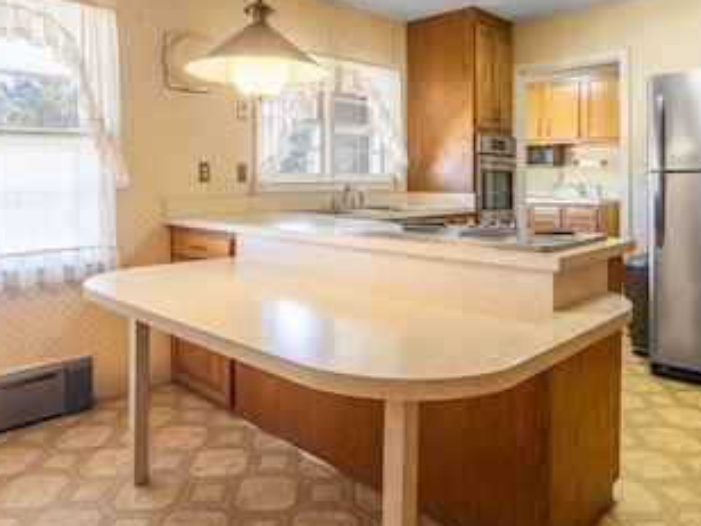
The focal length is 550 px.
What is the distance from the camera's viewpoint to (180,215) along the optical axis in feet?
10.0

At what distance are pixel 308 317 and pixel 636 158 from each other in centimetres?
331

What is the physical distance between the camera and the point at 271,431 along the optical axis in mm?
2567

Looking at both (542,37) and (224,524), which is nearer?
(224,524)

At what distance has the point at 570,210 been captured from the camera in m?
5.38

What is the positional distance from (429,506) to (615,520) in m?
0.60

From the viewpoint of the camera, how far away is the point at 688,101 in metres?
2.92

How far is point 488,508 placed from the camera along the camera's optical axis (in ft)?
5.89

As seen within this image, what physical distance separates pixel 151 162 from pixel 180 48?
2.14 ft

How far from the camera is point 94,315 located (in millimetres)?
2829

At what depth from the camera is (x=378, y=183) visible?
4280 millimetres

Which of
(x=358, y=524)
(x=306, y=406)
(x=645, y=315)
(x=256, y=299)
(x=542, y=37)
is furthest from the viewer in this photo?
(x=542, y=37)

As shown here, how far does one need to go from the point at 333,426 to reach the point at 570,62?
3273 millimetres

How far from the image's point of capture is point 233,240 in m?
2.65

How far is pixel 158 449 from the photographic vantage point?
7.96 feet

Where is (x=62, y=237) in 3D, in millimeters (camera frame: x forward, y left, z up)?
(2644, 1409, 139)

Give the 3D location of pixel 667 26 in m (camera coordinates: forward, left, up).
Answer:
(3.56, -2.11, 1.60)

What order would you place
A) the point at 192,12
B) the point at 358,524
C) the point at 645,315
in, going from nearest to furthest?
the point at 358,524 → the point at 192,12 → the point at 645,315

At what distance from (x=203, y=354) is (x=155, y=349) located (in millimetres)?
349

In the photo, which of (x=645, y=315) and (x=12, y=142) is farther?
(x=645, y=315)

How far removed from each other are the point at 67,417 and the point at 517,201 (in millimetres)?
3564

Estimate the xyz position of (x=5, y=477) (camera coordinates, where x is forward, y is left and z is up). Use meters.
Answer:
(2.19, 1.32, -0.79)

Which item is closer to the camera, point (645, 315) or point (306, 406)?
point (306, 406)
